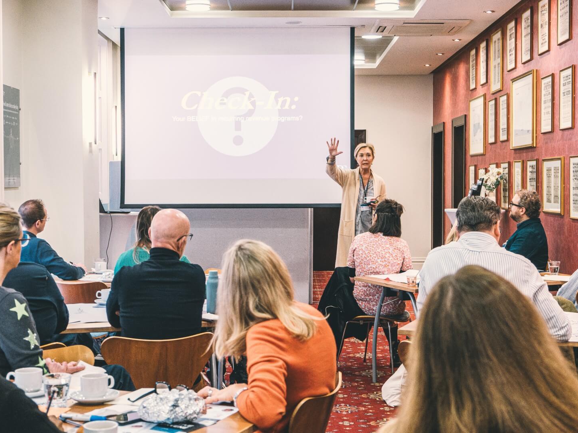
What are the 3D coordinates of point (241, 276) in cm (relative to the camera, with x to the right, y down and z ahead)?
(-16, 20, 225)

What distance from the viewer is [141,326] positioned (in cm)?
315

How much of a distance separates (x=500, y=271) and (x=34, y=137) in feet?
16.1

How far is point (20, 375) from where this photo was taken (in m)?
2.08

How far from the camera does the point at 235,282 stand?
7.41ft

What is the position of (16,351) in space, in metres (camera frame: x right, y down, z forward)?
(-0.95, 0.47, 2.33)

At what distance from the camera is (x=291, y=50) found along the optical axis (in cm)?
734

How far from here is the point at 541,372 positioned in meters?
1.01

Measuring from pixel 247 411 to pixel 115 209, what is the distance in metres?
6.26

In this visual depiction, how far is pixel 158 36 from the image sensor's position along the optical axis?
7379mm

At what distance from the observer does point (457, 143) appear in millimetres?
9975

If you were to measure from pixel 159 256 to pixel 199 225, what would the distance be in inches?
180

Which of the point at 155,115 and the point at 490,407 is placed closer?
the point at 490,407

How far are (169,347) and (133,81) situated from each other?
503 centimetres

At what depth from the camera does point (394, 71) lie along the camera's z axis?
1108 cm

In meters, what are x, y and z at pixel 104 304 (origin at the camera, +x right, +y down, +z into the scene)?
(-1.10, 0.53, 3.99)

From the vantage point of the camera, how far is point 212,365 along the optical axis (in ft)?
12.7

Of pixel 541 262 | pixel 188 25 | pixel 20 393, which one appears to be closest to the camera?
pixel 20 393

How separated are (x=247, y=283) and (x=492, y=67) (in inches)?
259

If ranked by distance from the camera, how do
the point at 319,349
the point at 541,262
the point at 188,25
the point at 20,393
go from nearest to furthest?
the point at 20,393 → the point at 319,349 → the point at 541,262 → the point at 188,25

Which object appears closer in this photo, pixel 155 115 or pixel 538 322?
pixel 538 322

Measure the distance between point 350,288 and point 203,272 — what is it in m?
2.12
